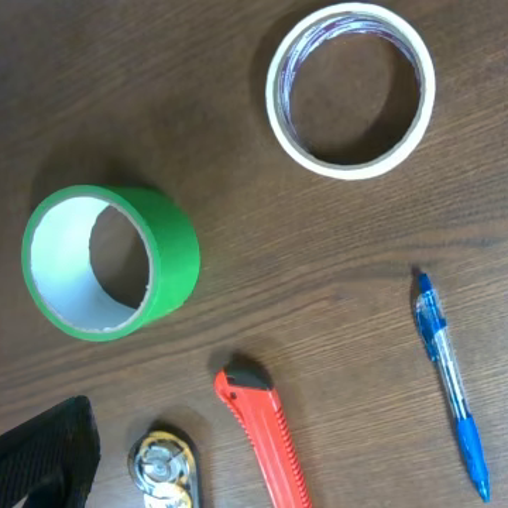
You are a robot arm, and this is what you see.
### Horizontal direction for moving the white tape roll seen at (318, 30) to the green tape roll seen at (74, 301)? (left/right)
Left.

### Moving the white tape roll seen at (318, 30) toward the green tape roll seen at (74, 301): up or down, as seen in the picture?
Down.

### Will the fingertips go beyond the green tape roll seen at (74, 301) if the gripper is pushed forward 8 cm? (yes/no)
No.

